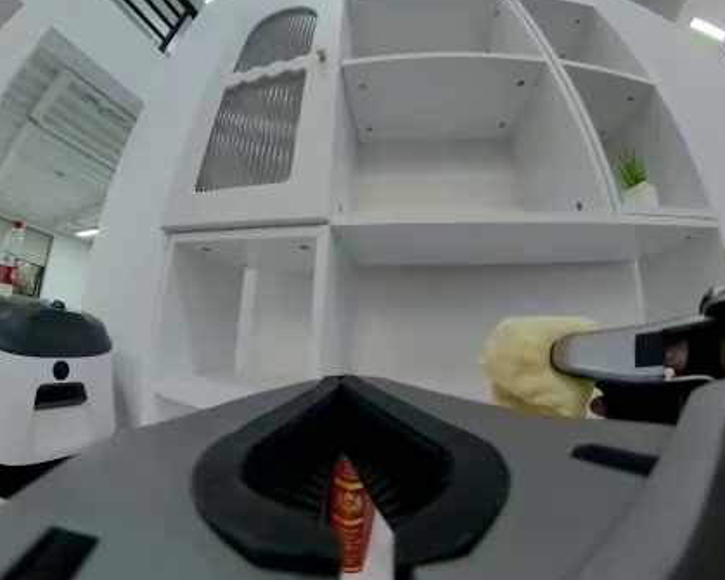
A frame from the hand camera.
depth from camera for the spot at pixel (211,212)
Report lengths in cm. 33.9 centimetres
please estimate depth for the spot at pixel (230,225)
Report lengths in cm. 33.8 centimetres
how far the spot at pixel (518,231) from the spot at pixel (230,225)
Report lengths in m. 0.407 metres
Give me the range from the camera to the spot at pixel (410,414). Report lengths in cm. 8.3 centimetres
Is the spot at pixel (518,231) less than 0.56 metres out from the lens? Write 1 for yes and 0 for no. 1
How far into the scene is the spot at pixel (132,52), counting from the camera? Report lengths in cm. 83.2 centimetres
